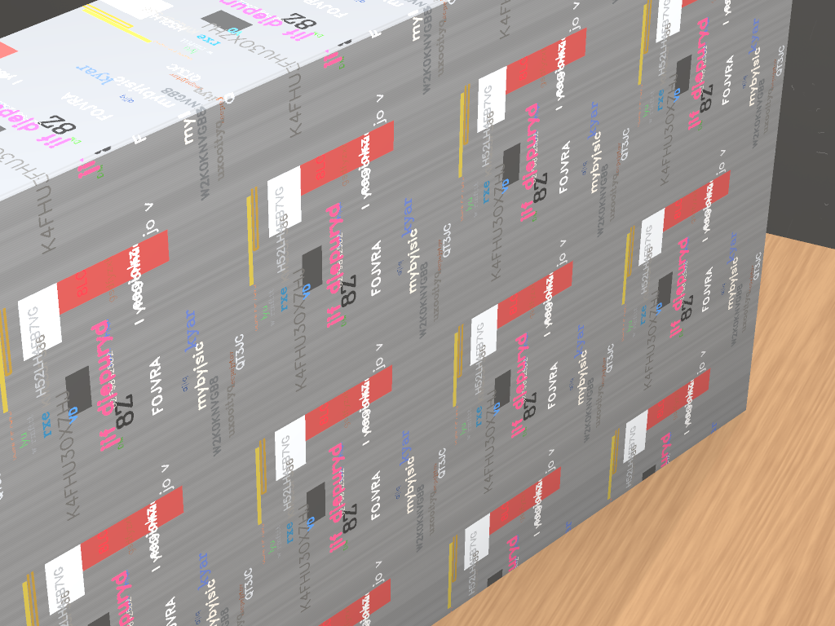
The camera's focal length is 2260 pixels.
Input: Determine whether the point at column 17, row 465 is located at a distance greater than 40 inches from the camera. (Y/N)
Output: N
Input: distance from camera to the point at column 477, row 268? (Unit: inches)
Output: roughly 22.3 inches
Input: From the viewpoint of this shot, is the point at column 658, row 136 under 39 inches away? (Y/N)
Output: Y
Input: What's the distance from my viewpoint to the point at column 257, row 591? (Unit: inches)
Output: roughly 21.7 inches
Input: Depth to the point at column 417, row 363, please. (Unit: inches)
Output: roughly 22.2 inches
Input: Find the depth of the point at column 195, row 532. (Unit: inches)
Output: roughly 20.6 inches
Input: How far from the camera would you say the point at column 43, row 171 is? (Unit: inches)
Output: roughly 17.6 inches
